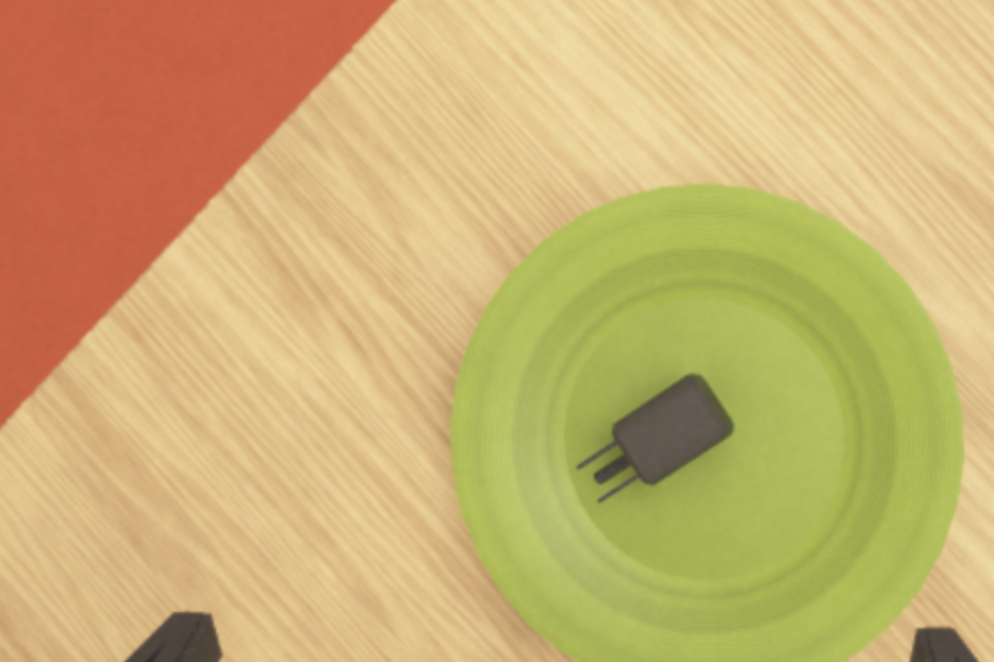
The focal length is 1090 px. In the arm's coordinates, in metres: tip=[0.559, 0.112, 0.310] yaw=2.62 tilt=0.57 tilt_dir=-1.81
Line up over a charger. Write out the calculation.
Charger: at (665, 433)
Where the gripper would land: (725, 462)
Error right in the image ≈ -0.017 m
Error up in the image ≈ 0.011 m
Image right, in the arm's axes = (cos(yaw), sin(yaw)) = (cos(2.62), sin(2.62)) = (-0.867, 0.498)
Image up, in the arm's axes = (-sin(yaw), cos(yaw)) = (-0.498, -0.867)
Move = error right * image right + error up * image up = -0.017 * (-0.867, 0.498) + 0.011 * (-0.498, -0.867) = (0.009, -0.018) m
Goal = tip + move = (0.559, 0.112) + (0.009, -0.018) = (0.568, 0.094) m
Distance to move = sqrt(0.009^2 + (-0.018)^2) = 0.02012 m
Already lined up (within 0.02 m)? 0.02012 >= 0.02, so no
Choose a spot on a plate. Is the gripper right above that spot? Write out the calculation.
Plate: at (758, 510)
Where the gripper would land: (725, 462)
Error right in the image ≈ 0.011 m
Error up in the image ≈ -0.015 m
Image right, in the arm's axes = (cos(yaw), sin(yaw)) = (cos(2.62), sin(2.62)) = (-0.867, 0.498)
Image up, in the arm's axes = (-sin(yaw), cos(yaw)) = (-0.498, -0.867)
Move = error right * image right + error up * image up = 0.011 * (-0.867, 0.498) + (-0.015) * (-0.498, -0.867) = (-0.002, 0.018) m
Goal = tip + move = (0.559, 0.112) + (-0.002, 0.018) = (0.557, 0.130) m
Distance to move = sqrt((-0.002)^2 + 0.018^2) = 0.018 m
Lined up (within 0.02 m)? 0.018 < 0.02, so yes
